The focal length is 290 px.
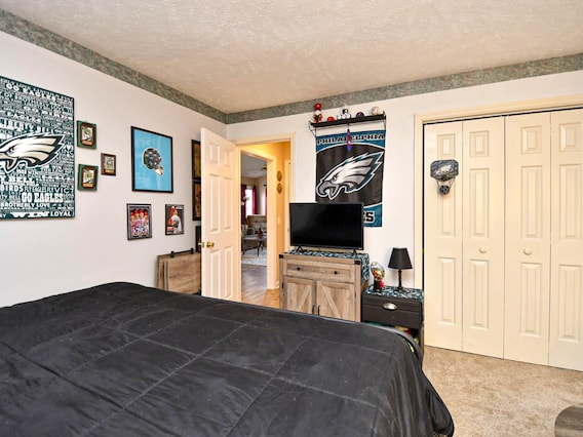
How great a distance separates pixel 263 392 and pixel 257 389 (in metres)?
0.02

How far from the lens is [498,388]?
2218 millimetres

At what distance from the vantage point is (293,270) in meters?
2.95

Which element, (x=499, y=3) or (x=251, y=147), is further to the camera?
(x=251, y=147)

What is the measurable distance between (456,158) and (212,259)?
8.66 feet

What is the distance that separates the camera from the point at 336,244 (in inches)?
118

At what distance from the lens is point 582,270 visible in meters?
2.50

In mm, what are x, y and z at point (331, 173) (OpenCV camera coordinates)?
(434, -502, 3261)

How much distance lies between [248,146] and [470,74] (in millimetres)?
2560

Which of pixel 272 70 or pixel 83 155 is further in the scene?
pixel 272 70

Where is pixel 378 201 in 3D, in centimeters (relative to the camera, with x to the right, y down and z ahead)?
(90, -18, 308)

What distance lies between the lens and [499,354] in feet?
8.85

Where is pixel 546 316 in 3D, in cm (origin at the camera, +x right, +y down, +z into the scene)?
(218, 84, 258)

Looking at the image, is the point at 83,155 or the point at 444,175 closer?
the point at 83,155

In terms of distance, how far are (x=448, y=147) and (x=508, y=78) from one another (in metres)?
0.72

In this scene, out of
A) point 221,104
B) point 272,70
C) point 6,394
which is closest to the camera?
point 6,394

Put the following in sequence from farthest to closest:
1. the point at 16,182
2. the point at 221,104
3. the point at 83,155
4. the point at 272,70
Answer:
the point at 221,104
the point at 272,70
the point at 83,155
the point at 16,182

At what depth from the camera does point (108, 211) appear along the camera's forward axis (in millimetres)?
2351

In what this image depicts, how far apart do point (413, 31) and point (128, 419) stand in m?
2.61

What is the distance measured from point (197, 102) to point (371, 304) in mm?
2883

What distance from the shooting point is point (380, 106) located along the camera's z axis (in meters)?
3.06

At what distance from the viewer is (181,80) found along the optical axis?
2801mm

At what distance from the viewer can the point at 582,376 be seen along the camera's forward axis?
241 centimetres
